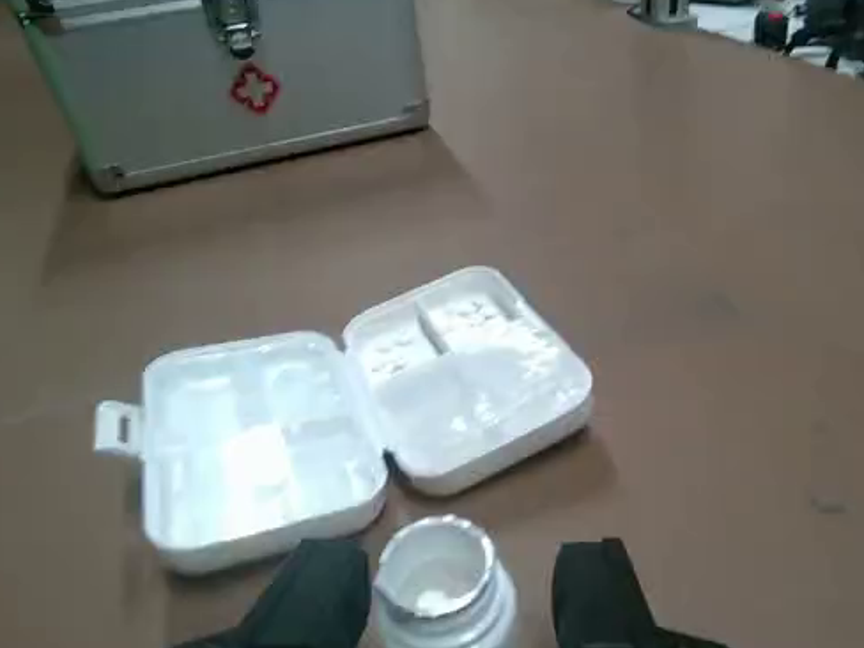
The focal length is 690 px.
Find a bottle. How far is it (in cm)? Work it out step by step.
Pixel: (447, 604)
Endpoints: (379, 636), (516, 622)
Span in pixels = √((516 - 379)² + (636 - 622)²) = 138 px
True span ≈ 3.1 cm
Depth = focal length × true span / span in pixels = 690 × 3.1 / 138 = 15.5 cm
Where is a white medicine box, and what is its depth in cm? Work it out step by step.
Pixel: (261, 439)
Endpoints: (142, 476), (573, 354)
Span in pixels = √((573 - 142)² + (476 - 354)²) = 448 px
True span ≈ 15.2 cm
Depth = focal length × true span / span in pixels = 690 × 15.2 / 448 = 23.4 cm
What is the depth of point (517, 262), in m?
0.364
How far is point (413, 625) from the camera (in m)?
0.148
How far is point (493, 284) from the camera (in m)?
0.305
